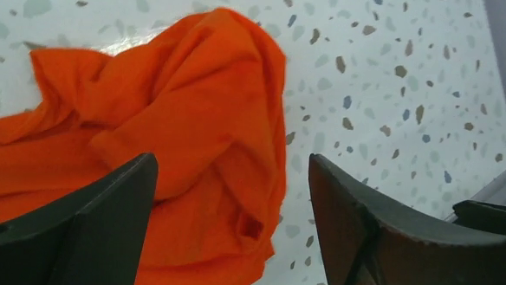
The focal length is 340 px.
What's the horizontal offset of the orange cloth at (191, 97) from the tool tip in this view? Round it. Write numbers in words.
left four centimetres

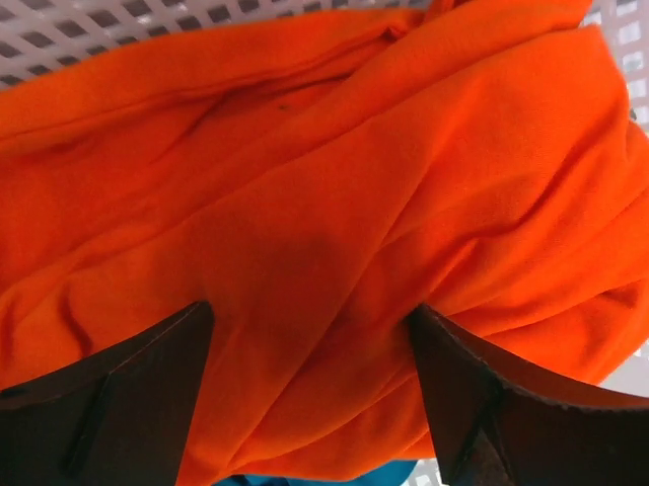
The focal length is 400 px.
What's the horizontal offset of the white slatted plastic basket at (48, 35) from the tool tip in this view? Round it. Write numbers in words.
left seven centimetres

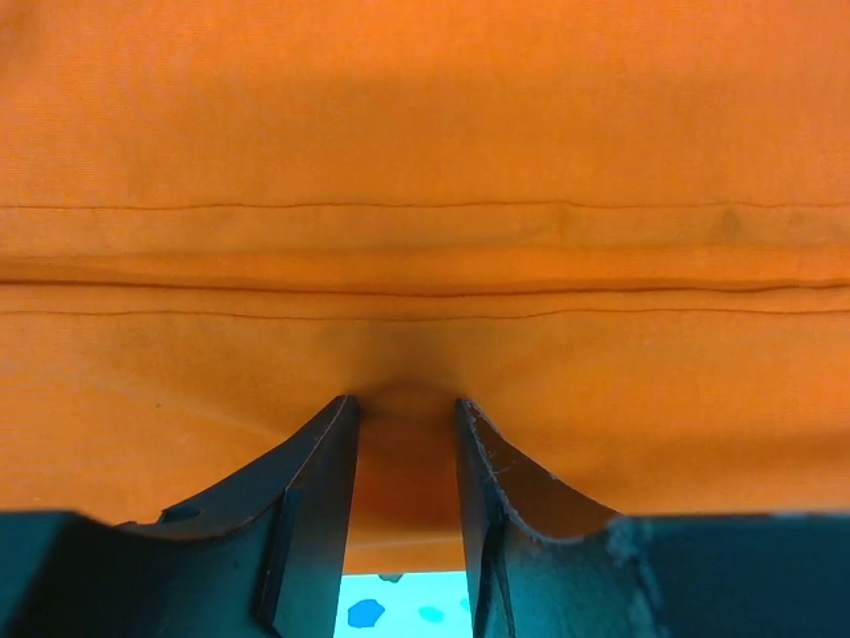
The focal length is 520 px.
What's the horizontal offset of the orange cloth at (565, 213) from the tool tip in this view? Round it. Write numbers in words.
right four centimetres

